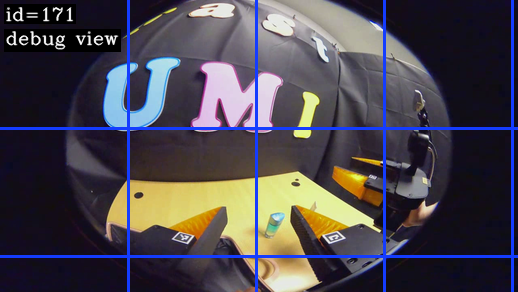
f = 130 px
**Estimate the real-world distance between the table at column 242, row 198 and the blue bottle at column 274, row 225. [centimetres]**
27.1 cm.

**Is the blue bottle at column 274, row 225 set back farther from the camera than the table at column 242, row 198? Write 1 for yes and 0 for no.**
0

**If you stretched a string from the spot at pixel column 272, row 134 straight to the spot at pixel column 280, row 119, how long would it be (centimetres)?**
9.1 cm.

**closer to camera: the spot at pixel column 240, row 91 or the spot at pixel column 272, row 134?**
The spot at pixel column 240, row 91.

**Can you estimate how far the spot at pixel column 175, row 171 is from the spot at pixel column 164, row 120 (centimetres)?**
27.7 cm.

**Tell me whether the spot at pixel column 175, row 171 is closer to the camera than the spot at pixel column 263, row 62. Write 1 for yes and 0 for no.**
0

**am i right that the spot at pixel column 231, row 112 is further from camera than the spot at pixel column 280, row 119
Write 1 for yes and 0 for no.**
0

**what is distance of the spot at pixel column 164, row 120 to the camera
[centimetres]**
38.6 cm.

